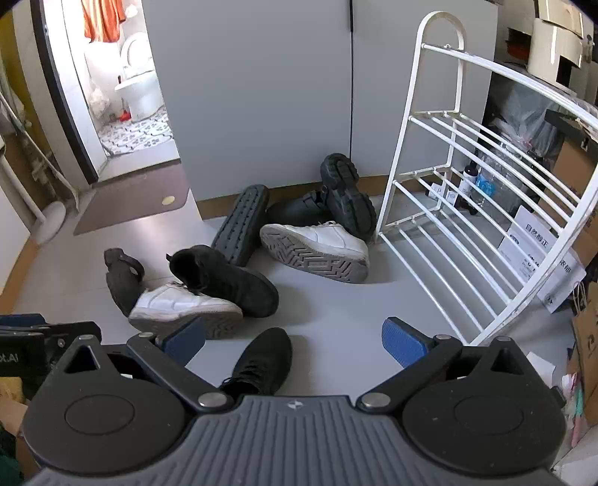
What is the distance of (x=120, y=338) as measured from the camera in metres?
0.615

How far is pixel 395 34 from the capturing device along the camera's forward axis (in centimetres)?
49.8

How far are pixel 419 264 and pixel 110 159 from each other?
1727mm

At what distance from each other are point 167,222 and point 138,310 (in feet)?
1.375

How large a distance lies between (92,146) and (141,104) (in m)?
1.033

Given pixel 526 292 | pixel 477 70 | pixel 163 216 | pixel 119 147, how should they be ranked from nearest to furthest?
pixel 526 292, pixel 477 70, pixel 163 216, pixel 119 147

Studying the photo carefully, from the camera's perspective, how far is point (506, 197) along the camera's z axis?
0.758 m

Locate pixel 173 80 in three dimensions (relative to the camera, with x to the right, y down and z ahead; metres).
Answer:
(-0.297, -0.418, 0.525)

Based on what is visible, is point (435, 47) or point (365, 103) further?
point (365, 103)

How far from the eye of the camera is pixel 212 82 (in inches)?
21.85

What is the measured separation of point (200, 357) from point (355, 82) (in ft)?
2.547

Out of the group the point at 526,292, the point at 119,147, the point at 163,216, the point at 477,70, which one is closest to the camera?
the point at 526,292

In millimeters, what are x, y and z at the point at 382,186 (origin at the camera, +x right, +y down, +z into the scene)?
(288, -228, 886)

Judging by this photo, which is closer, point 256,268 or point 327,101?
point 327,101

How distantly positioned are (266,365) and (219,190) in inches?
21.47

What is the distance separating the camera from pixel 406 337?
3.98 inches

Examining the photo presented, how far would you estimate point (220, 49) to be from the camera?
49.3 cm

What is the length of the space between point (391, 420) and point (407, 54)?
0.790 metres

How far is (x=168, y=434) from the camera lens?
0.043 m

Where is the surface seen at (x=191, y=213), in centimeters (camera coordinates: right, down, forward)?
(-37.6, -14.4, 93.2)

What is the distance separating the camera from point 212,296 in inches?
23.14

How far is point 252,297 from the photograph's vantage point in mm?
590

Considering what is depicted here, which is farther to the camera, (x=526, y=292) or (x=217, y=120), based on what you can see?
(x=217, y=120)
